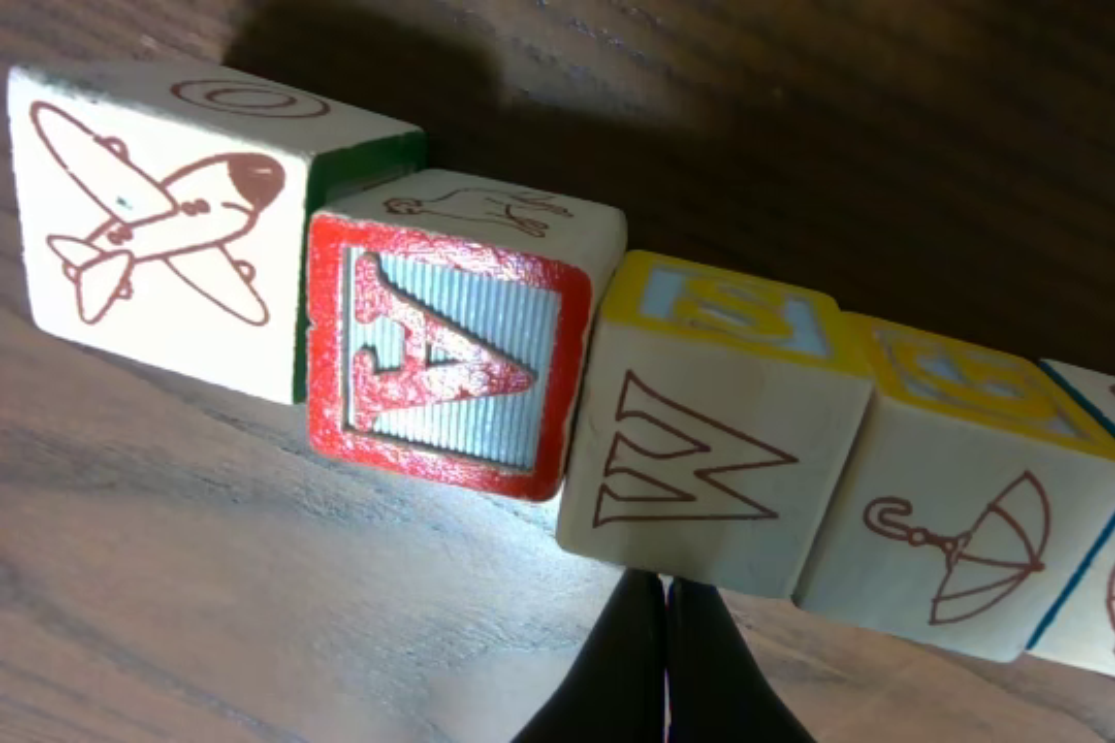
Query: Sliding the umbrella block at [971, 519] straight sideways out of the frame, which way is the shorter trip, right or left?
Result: right
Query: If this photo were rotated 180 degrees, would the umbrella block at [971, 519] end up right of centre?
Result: no
